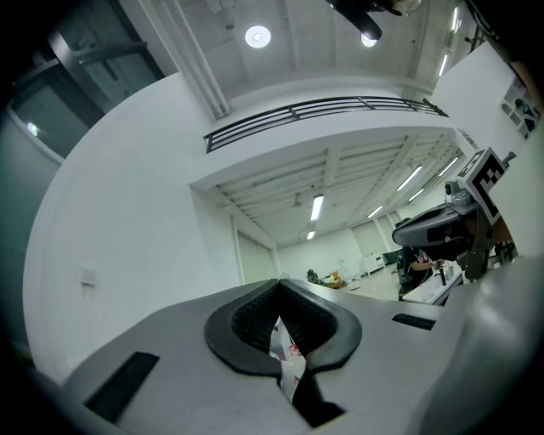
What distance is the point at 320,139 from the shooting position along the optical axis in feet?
4.45

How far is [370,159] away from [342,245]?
15.007ft

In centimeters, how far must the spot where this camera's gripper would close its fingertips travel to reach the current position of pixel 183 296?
128.6

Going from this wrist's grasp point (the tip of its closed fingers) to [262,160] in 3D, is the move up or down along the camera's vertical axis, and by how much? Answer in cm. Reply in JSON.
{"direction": "up", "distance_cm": 74.6}

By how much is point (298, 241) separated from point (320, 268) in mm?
1625

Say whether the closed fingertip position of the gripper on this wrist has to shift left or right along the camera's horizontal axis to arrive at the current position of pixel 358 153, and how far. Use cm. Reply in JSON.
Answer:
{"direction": "right", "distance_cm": 150.9}

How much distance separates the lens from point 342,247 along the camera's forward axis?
18.644 feet

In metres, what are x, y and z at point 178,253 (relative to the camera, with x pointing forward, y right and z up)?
(1.026, -0.899, -0.339)

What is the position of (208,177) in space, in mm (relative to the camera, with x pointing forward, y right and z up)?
(1460, -819, 504)

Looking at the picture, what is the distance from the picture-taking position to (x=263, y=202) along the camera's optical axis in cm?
279.6

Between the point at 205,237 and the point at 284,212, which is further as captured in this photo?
the point at 284,212

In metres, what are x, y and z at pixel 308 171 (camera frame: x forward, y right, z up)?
(2.198, 0.616, 0.836)

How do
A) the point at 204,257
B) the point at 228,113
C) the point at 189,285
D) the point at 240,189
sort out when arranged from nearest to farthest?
the point at 189,285
the point at 204,257
the point at 240,189
the point at 228,113

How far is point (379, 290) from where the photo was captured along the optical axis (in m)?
2.82

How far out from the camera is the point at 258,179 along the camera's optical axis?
2.13m

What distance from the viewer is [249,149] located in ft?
4.75

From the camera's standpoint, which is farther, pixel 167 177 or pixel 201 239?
pixel 201 239

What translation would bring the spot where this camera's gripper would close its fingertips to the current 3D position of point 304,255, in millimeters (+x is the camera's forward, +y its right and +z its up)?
(5815, 1425, -1750)

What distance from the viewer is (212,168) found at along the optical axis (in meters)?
1.46

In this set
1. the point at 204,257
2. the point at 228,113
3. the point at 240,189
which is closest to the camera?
the point at 204,257

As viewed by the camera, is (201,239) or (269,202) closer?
(201,239)

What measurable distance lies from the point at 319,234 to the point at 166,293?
19.875ft

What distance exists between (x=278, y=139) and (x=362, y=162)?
6.240 ft

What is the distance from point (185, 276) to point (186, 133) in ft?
6.53

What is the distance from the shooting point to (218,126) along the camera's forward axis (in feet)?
8.19

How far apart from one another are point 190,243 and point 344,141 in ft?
7.31

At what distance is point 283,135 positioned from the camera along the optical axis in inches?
56.46
